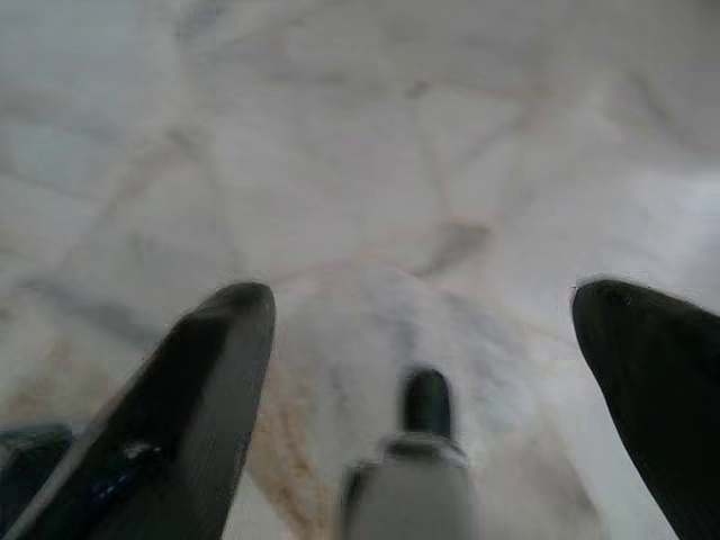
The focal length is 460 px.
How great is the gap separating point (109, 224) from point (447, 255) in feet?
1.931

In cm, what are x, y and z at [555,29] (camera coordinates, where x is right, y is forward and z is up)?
(35.5, 81.8, 43.4)

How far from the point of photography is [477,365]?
0.620 meters

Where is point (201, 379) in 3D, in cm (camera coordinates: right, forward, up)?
(-2.2, 6.2, -1.5)

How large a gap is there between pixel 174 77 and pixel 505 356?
0.728 m

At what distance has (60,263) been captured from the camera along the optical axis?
0.806 m

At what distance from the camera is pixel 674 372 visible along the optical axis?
69mm

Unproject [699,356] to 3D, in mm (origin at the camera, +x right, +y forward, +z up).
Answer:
(48, 64, -12)

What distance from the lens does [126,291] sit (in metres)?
0.783

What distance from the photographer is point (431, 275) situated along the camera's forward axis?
0.646 m

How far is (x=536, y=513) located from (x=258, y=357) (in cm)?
62.2

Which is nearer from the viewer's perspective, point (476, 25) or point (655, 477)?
point (655, 477)

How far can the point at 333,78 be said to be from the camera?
808 mm

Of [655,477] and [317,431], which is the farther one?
[317,431]

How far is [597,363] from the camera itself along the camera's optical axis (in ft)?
0.306

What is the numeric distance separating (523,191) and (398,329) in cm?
27.5

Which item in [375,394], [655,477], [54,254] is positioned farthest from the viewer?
[54,254]

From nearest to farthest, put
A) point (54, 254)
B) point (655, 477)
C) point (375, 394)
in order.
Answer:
point (655, 477)
point (375, 394)
point (54, 254)

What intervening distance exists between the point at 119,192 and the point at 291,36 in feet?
1.365

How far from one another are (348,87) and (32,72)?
58.3 cm

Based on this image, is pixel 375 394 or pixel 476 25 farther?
pixel 476 25

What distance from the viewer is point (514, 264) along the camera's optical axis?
0.633 metres

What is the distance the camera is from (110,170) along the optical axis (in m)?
0.806
